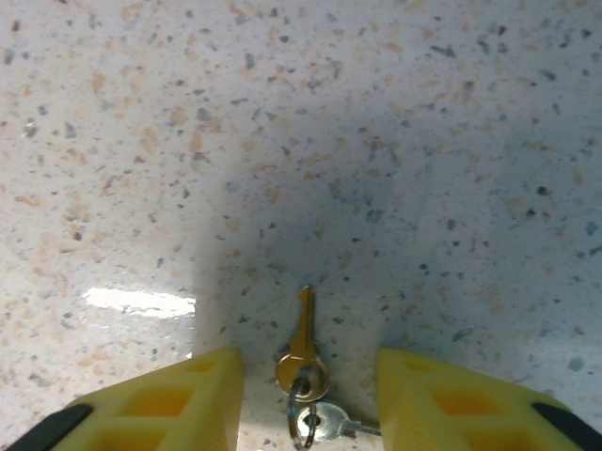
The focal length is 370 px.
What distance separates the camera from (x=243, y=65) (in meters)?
0.08

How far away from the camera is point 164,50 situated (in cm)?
8.2

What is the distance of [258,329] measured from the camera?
9.3 cm

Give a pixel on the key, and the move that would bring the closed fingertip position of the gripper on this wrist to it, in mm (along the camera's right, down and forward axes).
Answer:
[303, 343], offset (-1, -6, 0)

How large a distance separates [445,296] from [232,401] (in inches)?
2.20

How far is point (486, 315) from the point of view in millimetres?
89

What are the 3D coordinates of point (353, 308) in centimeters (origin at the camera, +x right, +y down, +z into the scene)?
(1.2, 2.0, 9.1)

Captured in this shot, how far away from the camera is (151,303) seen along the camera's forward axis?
0.09m

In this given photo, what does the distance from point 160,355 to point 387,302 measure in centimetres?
6.1

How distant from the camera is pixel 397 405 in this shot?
0.07m

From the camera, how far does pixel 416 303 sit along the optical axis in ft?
0.29

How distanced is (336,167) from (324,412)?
0.209 feet

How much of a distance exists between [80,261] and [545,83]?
117mm

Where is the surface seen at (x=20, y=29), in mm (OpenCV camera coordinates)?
(-64, -46, 83)

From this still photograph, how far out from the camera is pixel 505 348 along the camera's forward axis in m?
0.09

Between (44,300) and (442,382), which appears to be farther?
(44,300)
